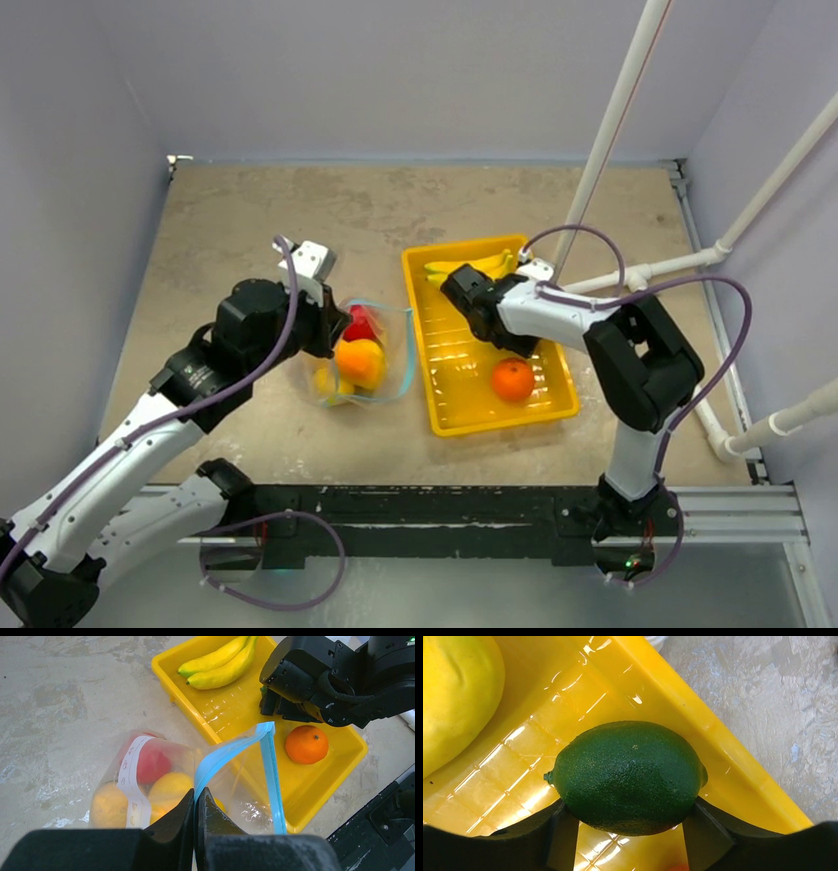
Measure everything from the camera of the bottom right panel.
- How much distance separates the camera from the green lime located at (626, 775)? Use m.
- 0.098 m
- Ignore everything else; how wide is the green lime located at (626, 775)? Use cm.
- 7.1 cm
